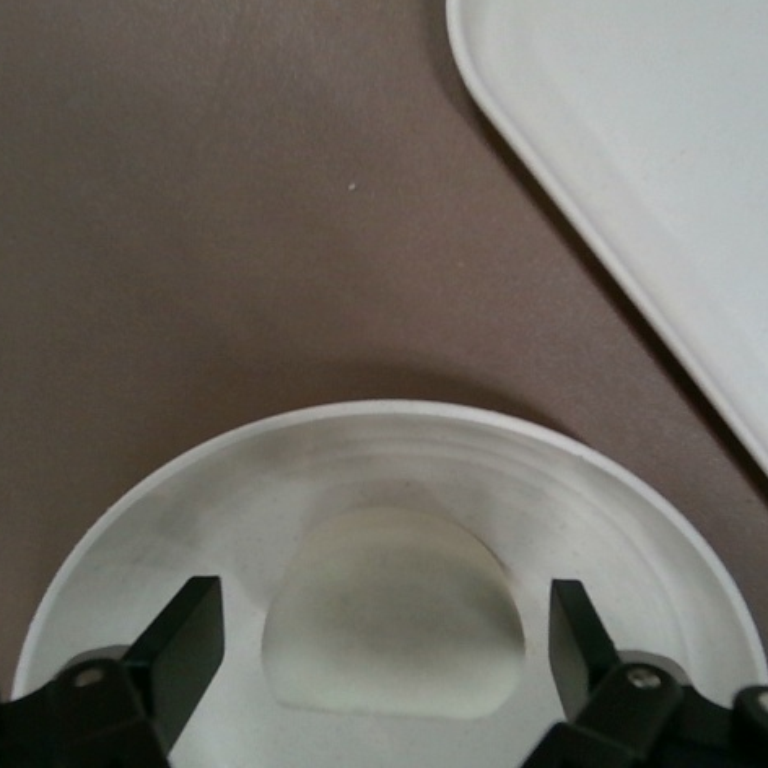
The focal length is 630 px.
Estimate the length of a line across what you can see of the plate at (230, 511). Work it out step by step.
Actual span ≈ 16.3 cm
Edges: (52, 584), (733, 584)
Apparent span = 733 − 52 = 681 px
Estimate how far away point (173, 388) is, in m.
0.17
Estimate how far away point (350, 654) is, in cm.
13.5
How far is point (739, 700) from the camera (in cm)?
10.2
